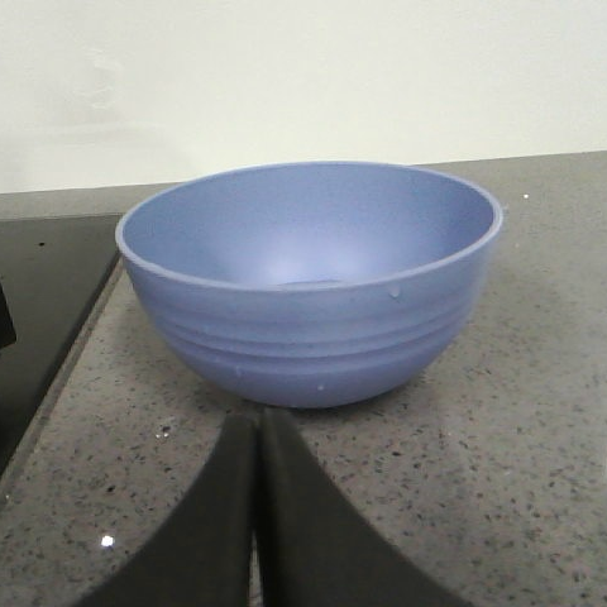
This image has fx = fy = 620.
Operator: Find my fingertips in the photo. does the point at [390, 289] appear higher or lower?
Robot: higher
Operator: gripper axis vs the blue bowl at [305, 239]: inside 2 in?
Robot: yes
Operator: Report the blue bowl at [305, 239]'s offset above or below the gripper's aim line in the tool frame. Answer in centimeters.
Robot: down 2.0
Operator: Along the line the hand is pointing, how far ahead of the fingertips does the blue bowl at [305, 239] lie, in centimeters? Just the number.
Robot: 22.1
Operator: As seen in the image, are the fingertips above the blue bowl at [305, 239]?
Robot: no
